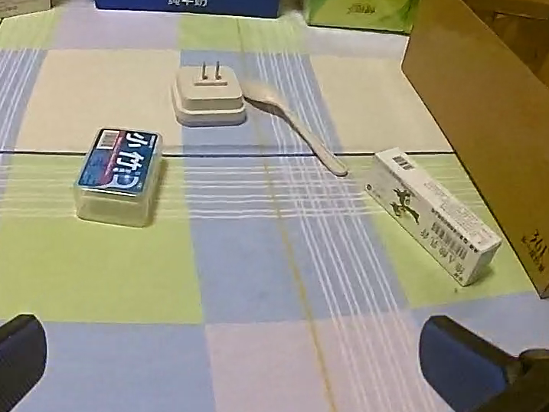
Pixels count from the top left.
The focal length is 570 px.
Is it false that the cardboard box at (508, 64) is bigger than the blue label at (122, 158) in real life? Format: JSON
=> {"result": "no"}
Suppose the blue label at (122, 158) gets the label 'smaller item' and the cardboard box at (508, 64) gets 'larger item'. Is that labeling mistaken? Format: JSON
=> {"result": "no"}
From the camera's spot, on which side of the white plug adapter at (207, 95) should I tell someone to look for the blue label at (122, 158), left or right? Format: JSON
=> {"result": "left"}
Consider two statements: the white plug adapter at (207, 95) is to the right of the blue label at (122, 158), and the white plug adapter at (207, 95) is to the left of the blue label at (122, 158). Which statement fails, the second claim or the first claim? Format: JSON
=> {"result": "the second claim"}
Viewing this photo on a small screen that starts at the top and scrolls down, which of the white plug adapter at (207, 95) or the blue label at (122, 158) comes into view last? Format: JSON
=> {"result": "the blue label"}
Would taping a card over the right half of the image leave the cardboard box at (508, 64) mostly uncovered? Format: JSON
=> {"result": "no"}
